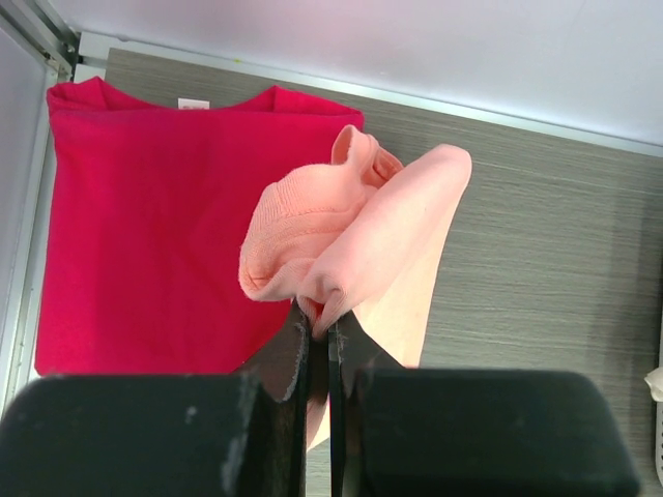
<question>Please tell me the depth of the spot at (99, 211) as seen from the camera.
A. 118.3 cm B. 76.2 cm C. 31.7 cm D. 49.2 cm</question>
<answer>C.</answer>
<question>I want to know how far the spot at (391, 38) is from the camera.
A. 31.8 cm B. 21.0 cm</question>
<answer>A.</answer>
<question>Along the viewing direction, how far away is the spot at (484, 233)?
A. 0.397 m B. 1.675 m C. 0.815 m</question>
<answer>A.</answer>
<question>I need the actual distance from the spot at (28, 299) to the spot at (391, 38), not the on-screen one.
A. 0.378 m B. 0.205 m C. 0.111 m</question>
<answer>A.</answer>
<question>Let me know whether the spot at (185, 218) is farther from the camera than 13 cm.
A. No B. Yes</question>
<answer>B.</answer>
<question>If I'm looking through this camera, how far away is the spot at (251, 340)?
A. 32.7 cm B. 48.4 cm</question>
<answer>A.</answer>
